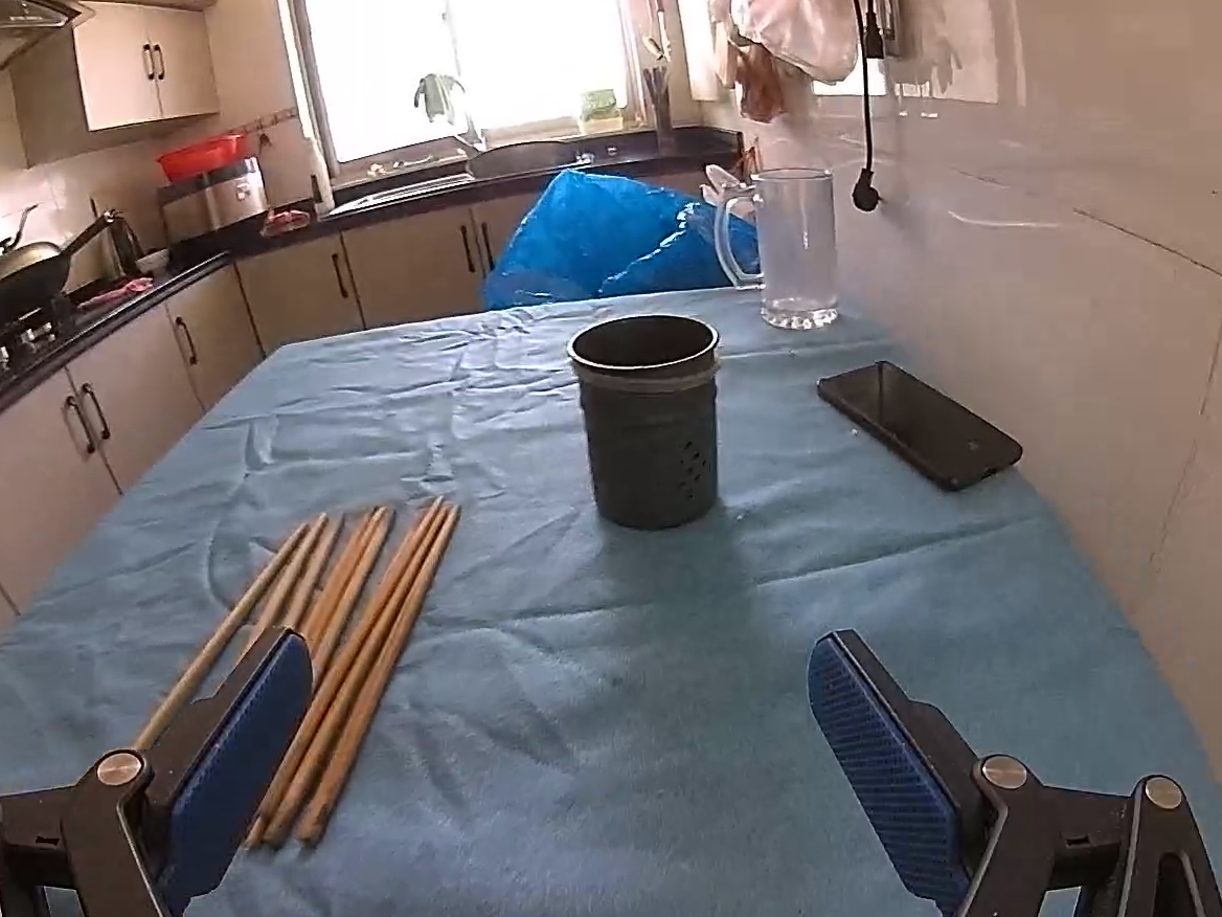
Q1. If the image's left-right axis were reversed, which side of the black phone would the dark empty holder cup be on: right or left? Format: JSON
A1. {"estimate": "right"}

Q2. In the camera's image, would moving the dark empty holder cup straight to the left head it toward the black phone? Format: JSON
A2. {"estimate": "no"}

